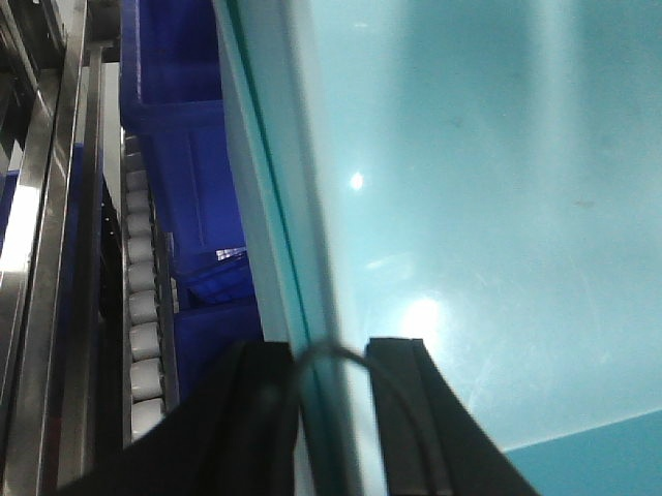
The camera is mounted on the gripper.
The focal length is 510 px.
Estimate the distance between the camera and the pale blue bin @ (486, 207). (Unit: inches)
8.6
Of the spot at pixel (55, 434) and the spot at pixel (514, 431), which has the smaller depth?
spot at pixel (514, 431)
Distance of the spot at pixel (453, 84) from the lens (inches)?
8.6
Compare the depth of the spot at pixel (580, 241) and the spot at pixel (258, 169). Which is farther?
spot at pixel (580, 241)
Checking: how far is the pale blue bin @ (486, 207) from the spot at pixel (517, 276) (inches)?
1.3
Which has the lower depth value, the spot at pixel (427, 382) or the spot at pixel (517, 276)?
spot at pixel (427, 382)
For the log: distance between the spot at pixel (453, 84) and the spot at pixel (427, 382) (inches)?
6.3
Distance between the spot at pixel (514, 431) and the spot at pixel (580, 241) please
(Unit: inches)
3.4
